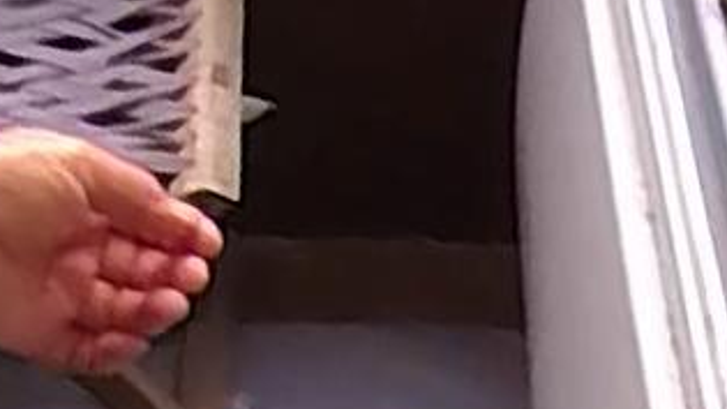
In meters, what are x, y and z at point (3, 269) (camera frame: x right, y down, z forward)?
(-0.126, 0.023, 0.603)

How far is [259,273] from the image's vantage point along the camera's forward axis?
1303 mm

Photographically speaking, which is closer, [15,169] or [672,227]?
[15,169]

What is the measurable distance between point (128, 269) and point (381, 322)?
23.59 inches

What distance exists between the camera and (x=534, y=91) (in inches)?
39.24

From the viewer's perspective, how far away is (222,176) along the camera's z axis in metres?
0.903

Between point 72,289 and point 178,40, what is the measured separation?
349 mm

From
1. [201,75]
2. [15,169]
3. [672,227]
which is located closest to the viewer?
[15,169]

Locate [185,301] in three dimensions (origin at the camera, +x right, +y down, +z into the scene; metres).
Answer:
(-0.068, 0.037, 0.652)

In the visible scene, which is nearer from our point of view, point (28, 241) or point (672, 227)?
point (28, 241)

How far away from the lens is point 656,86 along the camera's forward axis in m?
0.749

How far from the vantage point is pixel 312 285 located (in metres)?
1.297

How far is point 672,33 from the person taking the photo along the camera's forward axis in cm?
74.1

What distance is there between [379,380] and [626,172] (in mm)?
488

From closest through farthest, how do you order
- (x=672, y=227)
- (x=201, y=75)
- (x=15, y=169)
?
(x=15, y=169) → (x=672, y=227) → (x=201, y=75)

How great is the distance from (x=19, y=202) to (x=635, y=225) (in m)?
0.272

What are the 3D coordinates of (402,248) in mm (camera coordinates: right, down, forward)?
(30, 34, 1298)

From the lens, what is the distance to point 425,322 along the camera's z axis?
49.14 inches

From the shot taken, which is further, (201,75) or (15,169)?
(201,75)

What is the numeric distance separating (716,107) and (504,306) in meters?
0.577

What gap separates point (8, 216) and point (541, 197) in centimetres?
44.0

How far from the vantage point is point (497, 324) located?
1232 millimetres

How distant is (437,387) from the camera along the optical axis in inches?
47.15
